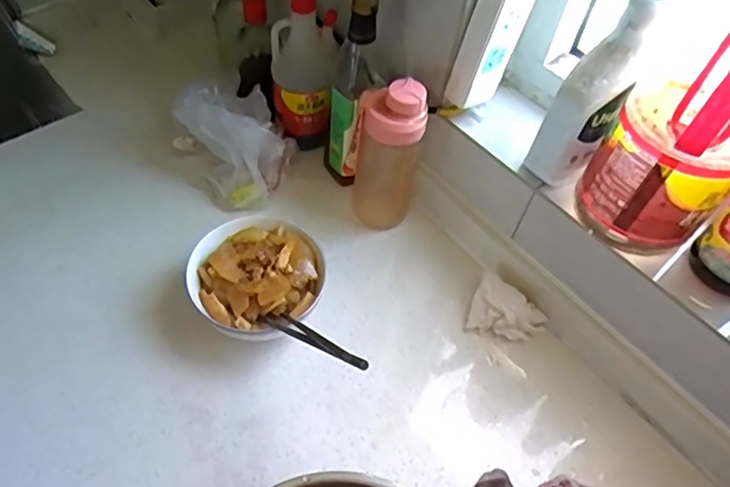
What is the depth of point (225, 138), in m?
0.68
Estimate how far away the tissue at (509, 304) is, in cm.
63.1
